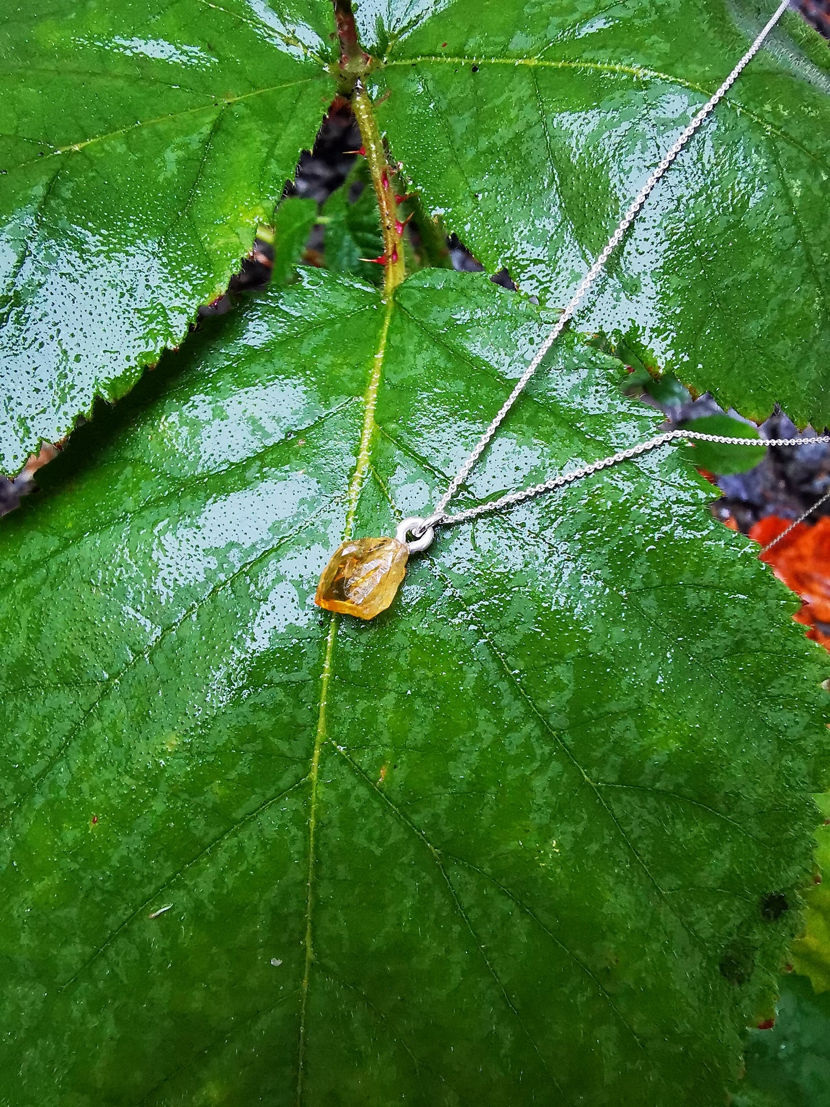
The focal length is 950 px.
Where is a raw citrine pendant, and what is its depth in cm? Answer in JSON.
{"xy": [371, 570], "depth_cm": 8.4}
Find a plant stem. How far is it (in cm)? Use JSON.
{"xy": [381, 189], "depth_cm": 10.5}
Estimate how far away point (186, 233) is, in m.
0.09
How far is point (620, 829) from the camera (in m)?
0.09
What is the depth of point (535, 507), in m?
0.09
